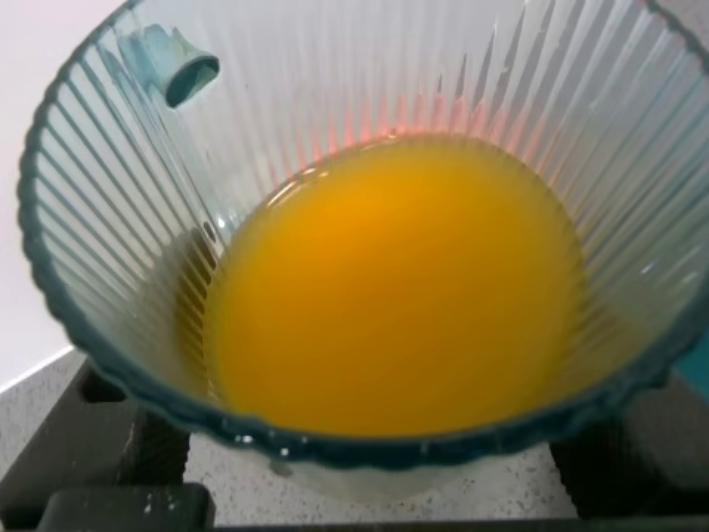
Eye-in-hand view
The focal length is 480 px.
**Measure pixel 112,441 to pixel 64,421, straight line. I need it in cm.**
0.9 cm

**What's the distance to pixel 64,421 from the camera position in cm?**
7.1 cm

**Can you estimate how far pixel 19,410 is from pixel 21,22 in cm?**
35.0 cm

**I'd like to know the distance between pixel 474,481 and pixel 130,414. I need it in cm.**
24.1 cm

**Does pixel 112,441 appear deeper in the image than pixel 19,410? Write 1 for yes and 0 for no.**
0

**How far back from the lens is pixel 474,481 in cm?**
27.0 cm

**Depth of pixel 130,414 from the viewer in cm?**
7.4 cm

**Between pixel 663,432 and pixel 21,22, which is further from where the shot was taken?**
pixel 21,22

